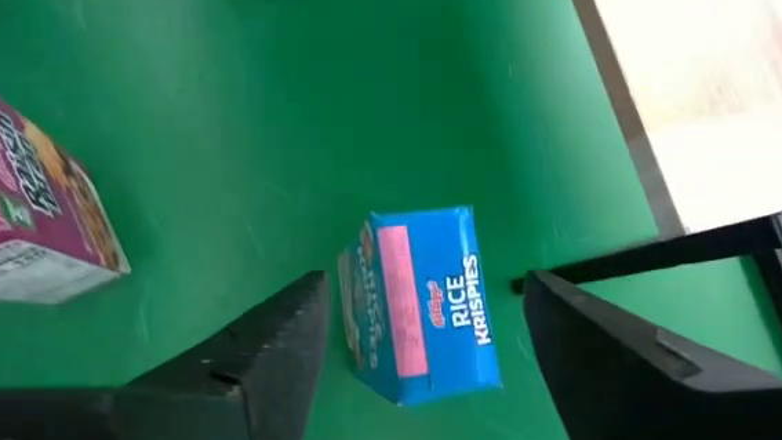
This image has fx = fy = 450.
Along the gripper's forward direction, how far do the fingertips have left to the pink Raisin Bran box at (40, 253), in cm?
5.6cm

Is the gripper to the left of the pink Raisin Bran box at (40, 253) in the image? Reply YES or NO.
NO

